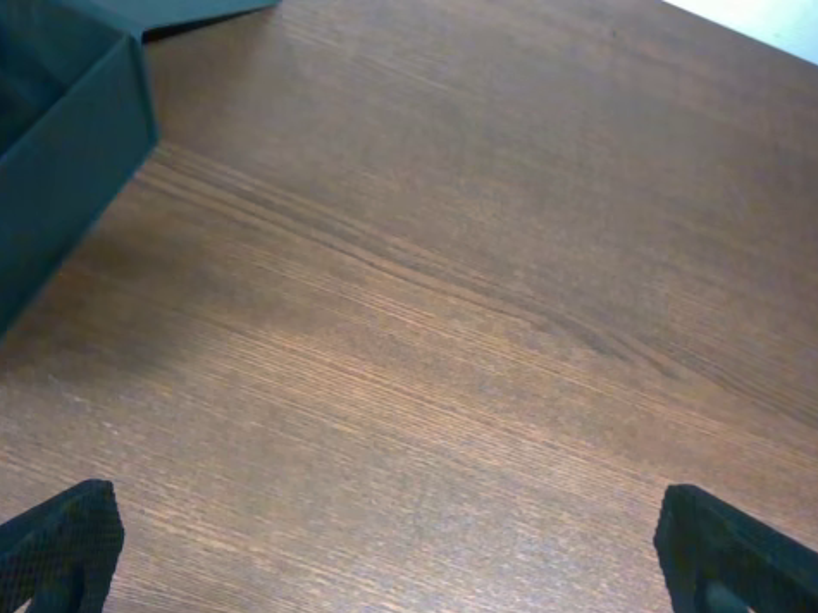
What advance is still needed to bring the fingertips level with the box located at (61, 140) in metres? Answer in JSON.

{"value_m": 0.204}

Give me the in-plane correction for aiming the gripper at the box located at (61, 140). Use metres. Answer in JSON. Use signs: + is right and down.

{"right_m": -0.159, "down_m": -0.034}

